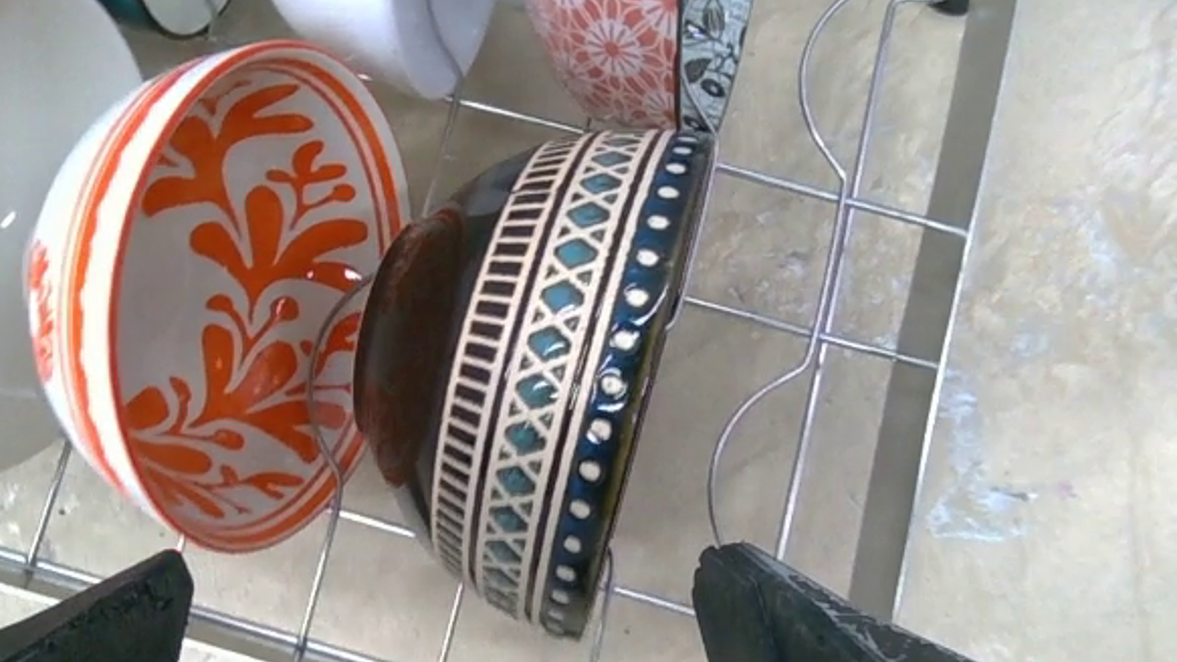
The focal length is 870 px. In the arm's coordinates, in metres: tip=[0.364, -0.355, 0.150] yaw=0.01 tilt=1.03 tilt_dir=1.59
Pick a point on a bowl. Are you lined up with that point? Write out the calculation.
Bowl: at (223, 210)
Where the gripper would land if lowered straight down: (461, 575)
Offset right in the picture ~ -0.066 m
Offset up in the picture ~ 0.096 m
Picture right, in the arm's axes = (cos(yaw), sin(yaw)) = (cos(0.01), sin(0.01)) = (1.000, 0.010)
Picture up, in the arm's axes = (-sin(yaw), cos(yaw)) = (-0.010, 1.000)
Move = offset right * picture right + offset up * picture up = -0.066 * (1.000, 0.010) + 0.096 * (-0.010, 1.000) = (-0.067, 0.095) m
New position = tip + move = (0.364, -0.355) + (-0.067, 0.095) = (0.297, -0.260) m
Length of the move = sqrt((-0.067)**2 + 0.095**2) = 0.116 m
Lined up (within 0.02 m)? 0.116 >= 0.02, so no
